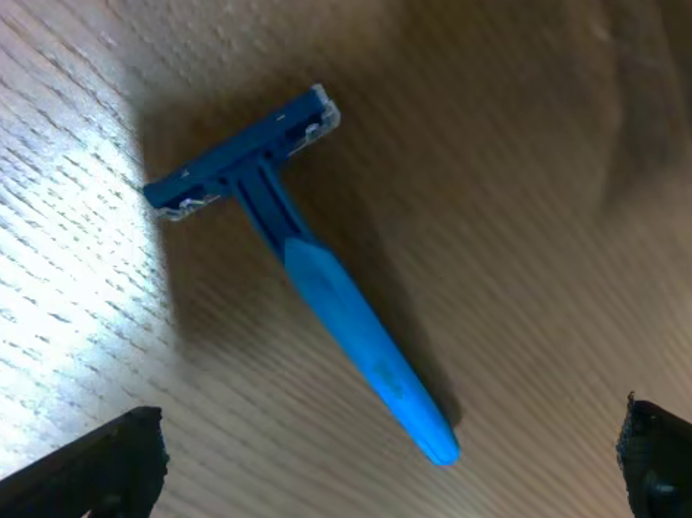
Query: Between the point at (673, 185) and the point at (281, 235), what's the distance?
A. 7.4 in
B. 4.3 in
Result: B. 4.3 in
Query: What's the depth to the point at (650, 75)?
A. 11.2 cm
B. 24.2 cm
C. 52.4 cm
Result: A. 11.2 cm
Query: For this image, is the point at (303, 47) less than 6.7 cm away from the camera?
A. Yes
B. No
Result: B. No
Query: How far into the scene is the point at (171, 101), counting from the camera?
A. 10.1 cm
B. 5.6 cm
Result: A. 10.1 cm
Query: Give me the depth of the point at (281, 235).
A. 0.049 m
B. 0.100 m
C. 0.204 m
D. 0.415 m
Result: B. 0.100 m
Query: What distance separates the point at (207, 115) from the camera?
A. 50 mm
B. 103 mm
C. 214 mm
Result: B. 103 mm
